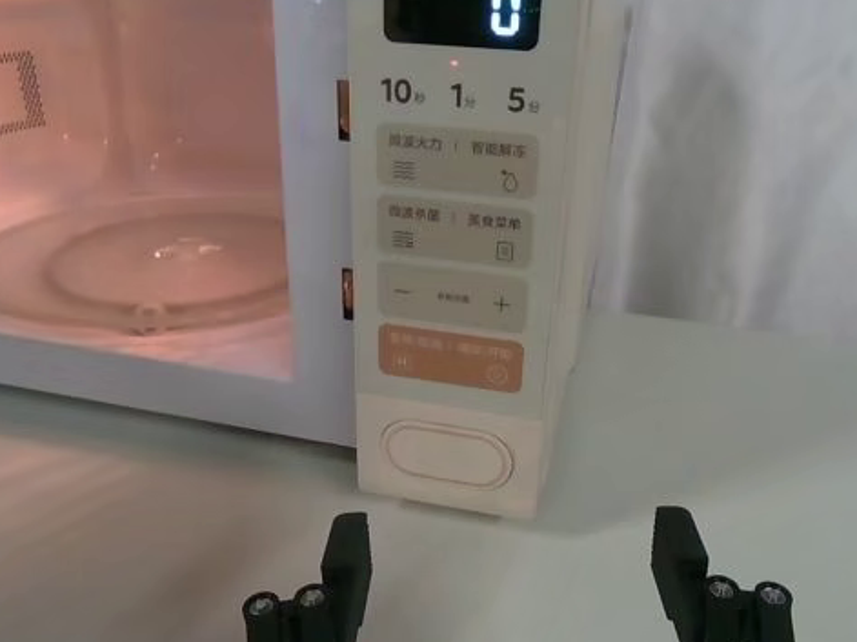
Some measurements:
Checking the white cloth near (836, 157) against the display near (435, 6), the farther from the camera turns out to be the white cloth.
At its longest, the button near (435, 451) measures roughly 5.6 cm.
distance from the button near (435, 451) to the display near (435, 6) is roughly 17.6 cm
